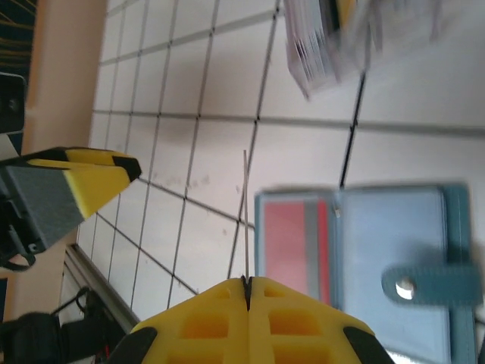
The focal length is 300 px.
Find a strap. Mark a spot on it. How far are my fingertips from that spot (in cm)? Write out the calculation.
Where the fingertips would meet: pixel (248, 295), depth ≈ 9.3 cm
Strap: pixel (450, 286), depth ≈ 15.4 cm
Ahead = object depth − fingertip depth = 15.4 − 9.3 = 6.1 cm
Right of the fingertips ≈ 10.6 cm
Down from the fingertips ≈ 1.8 cm
Distance = √(ahead² + right² + down²) = √(6.1² + 10.6² + 1.8²) = 12.4 cm
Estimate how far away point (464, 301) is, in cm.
15.3
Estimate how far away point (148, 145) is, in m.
0.451
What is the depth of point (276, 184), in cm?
26.7
